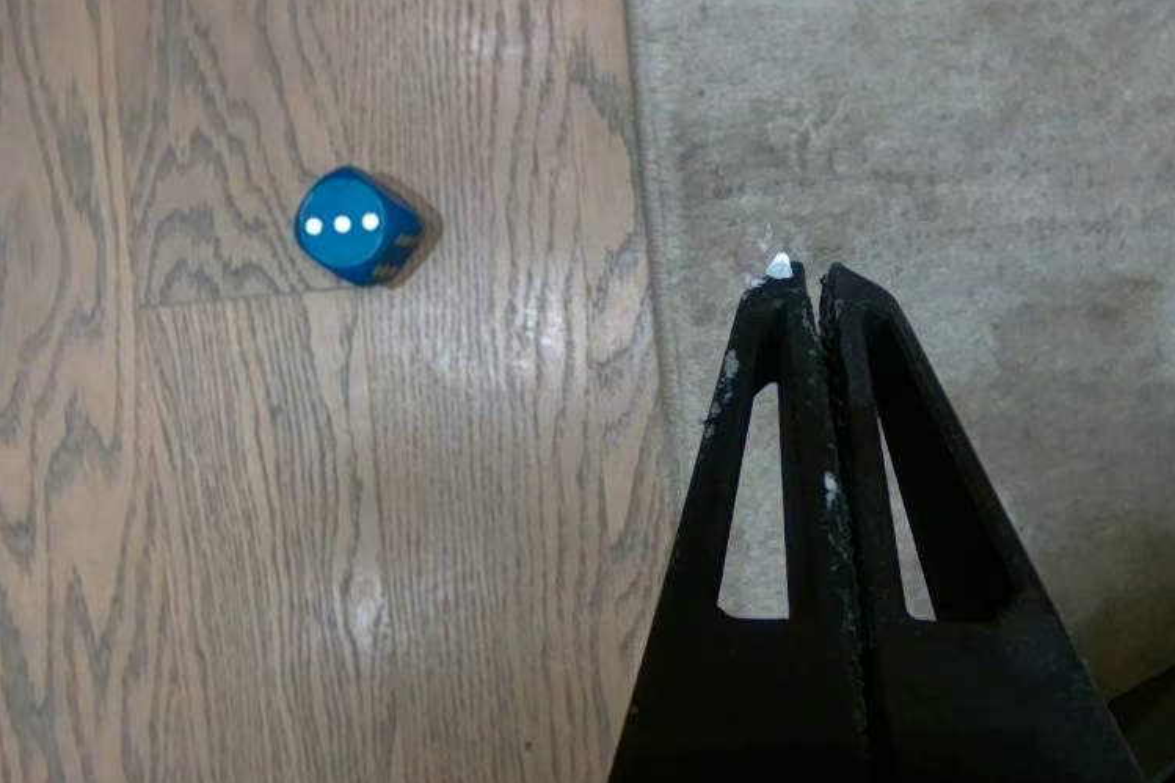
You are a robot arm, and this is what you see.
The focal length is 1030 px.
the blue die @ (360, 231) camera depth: 51.7 centimetres.
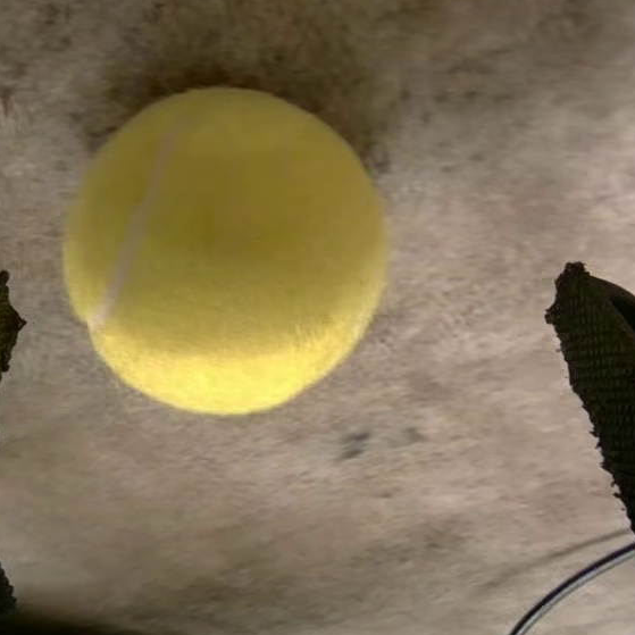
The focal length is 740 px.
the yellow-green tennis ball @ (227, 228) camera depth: 12.7 centimetres.
